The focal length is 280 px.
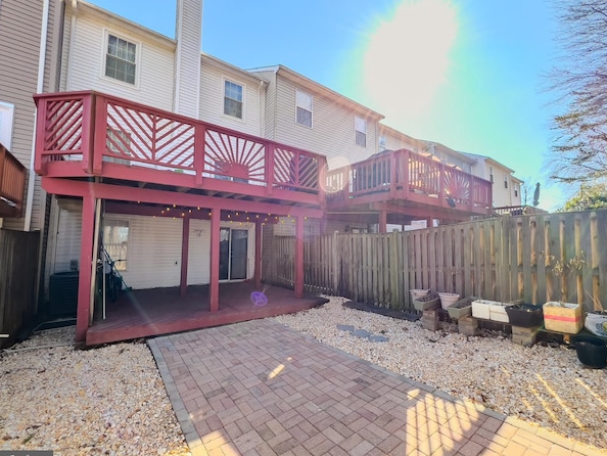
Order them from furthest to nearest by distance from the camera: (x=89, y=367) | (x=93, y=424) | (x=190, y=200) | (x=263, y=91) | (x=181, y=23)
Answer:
(x=263, y=91), (x=181, y=23), (x=190, y=200), (x=89, y=367), (x=93, y=424)

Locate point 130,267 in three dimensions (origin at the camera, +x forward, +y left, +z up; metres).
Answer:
(8.67, 5.45, -1.24)

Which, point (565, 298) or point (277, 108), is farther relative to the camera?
point (277, 108)

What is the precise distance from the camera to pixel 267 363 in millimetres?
3972

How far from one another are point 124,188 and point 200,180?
1.37m

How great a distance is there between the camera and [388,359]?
13.4ft

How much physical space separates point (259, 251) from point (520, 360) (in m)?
7.63

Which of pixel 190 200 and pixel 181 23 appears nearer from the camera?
pixel 190 200

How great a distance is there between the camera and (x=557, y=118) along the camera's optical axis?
904cm

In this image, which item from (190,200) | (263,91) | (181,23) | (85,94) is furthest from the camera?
(263,91)

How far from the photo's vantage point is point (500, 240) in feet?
16.9

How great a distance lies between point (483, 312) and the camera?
189 inches

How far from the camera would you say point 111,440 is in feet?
7.98

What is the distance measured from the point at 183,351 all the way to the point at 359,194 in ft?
22.5

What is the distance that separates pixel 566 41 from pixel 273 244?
1053cm

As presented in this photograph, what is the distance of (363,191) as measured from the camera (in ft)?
29.5

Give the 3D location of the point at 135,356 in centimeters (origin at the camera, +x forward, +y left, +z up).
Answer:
(429, 263, -200)

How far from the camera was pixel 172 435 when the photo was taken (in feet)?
8.24

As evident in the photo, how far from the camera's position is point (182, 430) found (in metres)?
2.55

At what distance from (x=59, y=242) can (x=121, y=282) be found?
72.3 inches

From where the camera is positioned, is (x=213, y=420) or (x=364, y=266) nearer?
(x=213, y=420)

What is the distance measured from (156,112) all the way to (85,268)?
3.10 meters

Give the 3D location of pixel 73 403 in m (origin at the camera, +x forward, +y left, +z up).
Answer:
(2.99, 2.52, -1.92)
